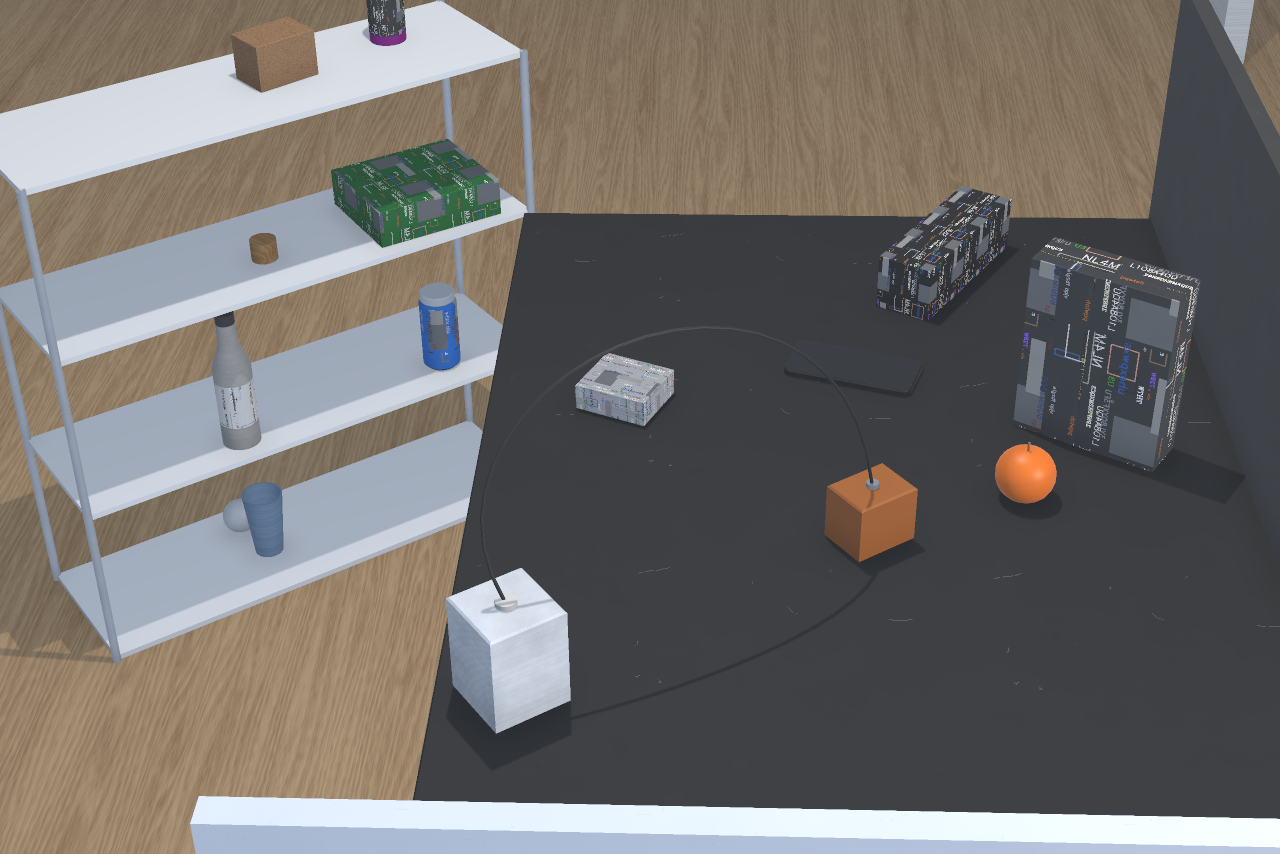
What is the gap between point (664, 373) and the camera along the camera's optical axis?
7.233ft

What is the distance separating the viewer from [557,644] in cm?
175.7

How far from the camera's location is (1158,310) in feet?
6.54

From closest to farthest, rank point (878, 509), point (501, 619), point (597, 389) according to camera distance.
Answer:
point (501, 619), point (878, 509), point (597, 389)

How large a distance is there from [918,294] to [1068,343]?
298mm

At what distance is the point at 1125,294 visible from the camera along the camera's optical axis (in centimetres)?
200.7

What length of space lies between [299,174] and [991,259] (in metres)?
2.40

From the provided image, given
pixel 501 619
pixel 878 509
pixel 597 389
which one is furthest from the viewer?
pixel 597 389

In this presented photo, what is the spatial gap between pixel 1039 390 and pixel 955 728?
1.617 ft

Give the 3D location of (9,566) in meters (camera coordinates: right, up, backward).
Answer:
(-1.051, -0.233, -3.318)

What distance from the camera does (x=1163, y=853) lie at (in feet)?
3.29

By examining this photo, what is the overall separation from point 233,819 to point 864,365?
1.35m

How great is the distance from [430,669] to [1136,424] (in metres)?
1.37

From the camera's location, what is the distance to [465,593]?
176.6 cm

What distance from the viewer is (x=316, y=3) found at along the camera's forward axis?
5364 mm

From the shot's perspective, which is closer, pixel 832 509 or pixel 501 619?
pixel 501 619

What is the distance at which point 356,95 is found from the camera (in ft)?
9.52

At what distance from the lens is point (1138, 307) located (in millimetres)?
2005

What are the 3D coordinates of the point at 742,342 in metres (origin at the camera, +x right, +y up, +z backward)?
(0.119, 0.098, -2.317)

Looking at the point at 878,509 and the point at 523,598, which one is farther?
the point at 878,509

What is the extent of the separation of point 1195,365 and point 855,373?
390 millimetres

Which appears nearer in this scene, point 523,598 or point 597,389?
point 523,598

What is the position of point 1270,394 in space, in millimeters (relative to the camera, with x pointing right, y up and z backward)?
(631, 33, -1992)
